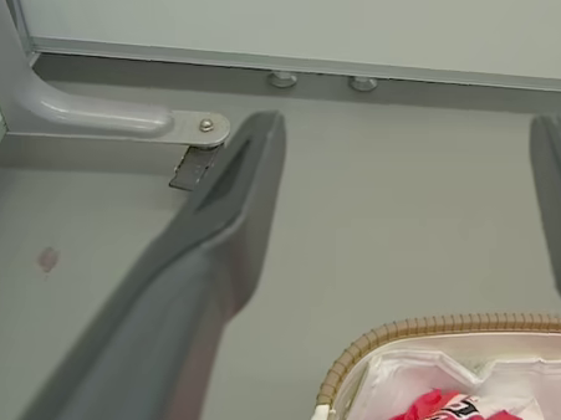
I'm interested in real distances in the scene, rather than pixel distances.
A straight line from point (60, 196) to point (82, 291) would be 121mm long.
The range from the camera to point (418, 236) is 665mm.
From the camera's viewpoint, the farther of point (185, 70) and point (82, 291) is point (185, 70).
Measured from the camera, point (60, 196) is 688mm away.
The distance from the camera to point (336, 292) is 622mm.
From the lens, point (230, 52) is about 725mm away.
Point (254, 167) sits 95mm from the camera.
